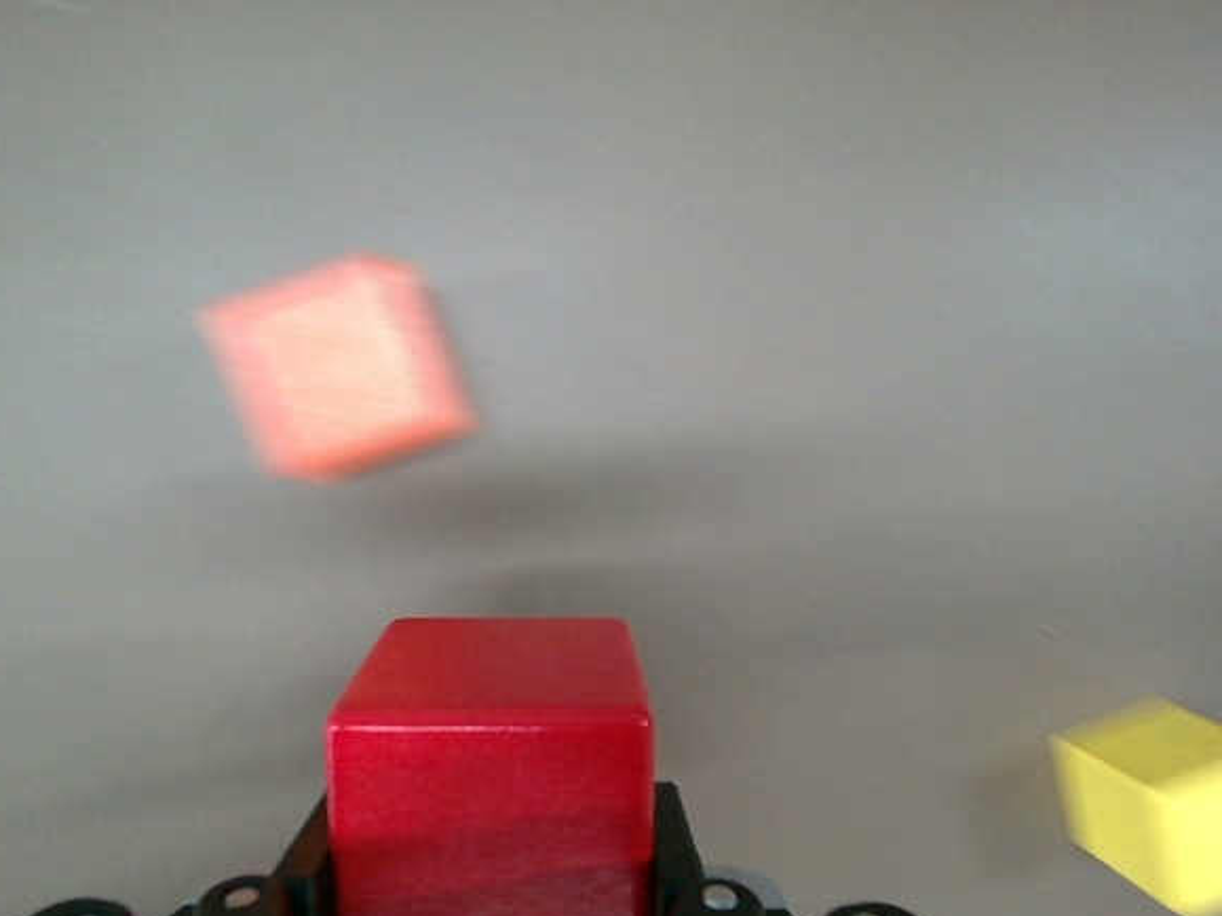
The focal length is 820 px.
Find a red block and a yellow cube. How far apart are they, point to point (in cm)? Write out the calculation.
Red block: at (488, 739), depth ~ 12.7 cm
Yellow cube: at (1140, 769), depth ~ 30.7 cm
Offset across the image ~ 24.1 cm
Depth offset = 30.7 - 12.7 = 18.0 cm
Straight-line distance = sqrt(offset across the image**2 + depth offset**2) = sqrt(24.1**2 + 18.0**2) = 30.1 cm
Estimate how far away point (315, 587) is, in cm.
28.8
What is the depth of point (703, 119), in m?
0.280
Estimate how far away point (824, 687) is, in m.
0.316
